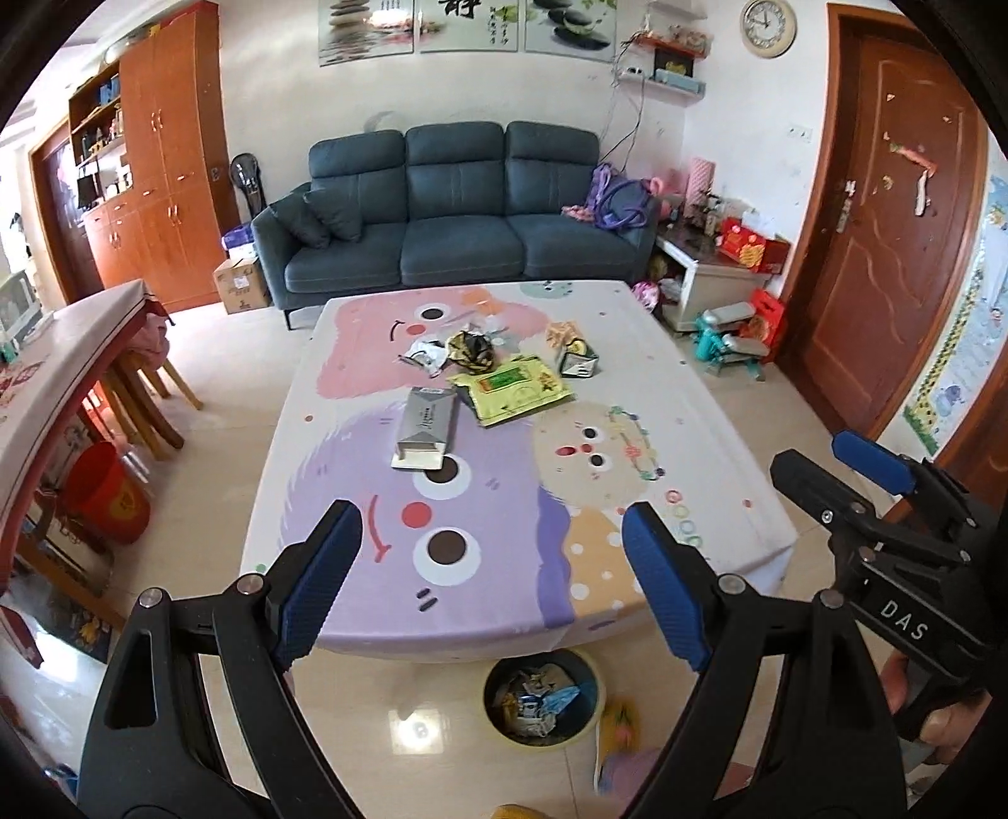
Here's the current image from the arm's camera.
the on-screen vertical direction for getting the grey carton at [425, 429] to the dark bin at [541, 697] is down
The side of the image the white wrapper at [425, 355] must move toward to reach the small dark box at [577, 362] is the right.
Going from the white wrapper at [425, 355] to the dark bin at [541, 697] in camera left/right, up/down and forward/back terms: 220 millimeters to the right, 751 millimeters down and 47 millimeters forward.
